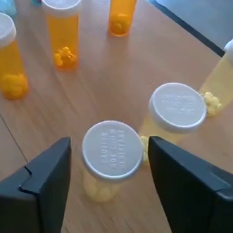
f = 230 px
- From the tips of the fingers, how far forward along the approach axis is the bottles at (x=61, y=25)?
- 6.9 centimetres
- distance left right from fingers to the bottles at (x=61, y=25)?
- Left 3.1 centimetres
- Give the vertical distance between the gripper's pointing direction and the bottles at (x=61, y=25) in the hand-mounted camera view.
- Up 5.3 centimetres
